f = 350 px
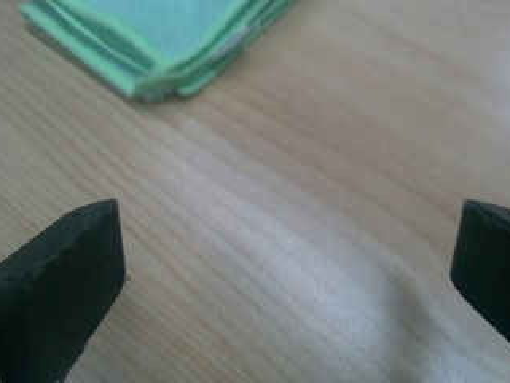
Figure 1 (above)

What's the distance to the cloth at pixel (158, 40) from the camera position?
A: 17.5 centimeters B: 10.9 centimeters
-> A: 17.5 centimeters
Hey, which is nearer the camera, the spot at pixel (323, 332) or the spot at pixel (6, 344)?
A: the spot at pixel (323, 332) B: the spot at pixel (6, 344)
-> B: the spot at pixel (6, 344)
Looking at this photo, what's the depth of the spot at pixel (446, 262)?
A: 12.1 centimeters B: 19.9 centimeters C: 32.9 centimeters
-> A: 12.1 centimeters
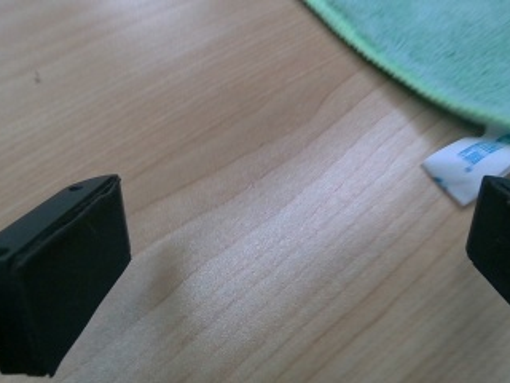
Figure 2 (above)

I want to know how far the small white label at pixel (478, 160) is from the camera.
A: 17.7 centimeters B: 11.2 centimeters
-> B: 11.2 centimeters
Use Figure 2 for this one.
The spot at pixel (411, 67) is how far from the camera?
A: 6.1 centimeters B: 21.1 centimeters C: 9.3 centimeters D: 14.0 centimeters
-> D: 14.0 centimeters
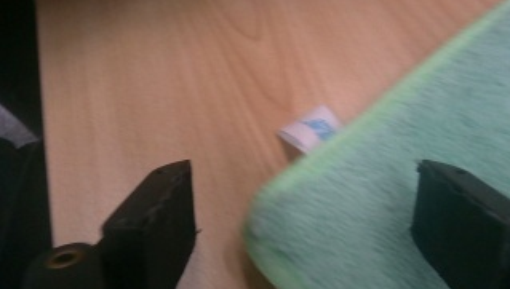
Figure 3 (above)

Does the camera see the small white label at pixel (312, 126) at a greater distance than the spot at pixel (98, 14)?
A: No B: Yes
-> A: No
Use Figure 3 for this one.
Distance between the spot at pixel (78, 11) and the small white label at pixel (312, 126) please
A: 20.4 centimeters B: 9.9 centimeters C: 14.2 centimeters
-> C: 14.2 centimeters
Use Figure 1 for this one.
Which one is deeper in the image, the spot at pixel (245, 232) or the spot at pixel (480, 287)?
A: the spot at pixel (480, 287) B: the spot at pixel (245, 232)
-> B: the spot at pixel (245, 232)
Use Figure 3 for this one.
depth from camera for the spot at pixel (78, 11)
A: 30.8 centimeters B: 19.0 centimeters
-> B: 19.0 centimeters
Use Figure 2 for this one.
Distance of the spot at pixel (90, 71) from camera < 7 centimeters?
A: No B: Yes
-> A: No
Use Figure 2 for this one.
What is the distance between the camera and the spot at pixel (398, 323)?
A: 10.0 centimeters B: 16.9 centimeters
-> A: 10.0 centimeters
